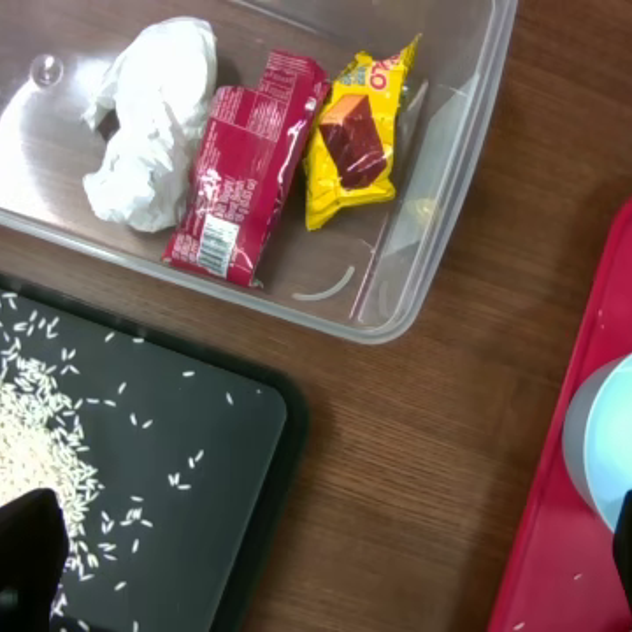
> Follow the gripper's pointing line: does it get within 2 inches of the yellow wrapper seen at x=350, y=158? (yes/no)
Yes
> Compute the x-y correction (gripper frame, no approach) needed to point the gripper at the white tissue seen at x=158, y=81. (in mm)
91 millimetres to the left; 54 millimetres up
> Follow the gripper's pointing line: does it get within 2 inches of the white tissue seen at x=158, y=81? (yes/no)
No
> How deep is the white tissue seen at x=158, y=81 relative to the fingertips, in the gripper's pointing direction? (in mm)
~227 millimetres
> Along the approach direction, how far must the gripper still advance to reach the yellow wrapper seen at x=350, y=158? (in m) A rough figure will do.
~0.22 metres
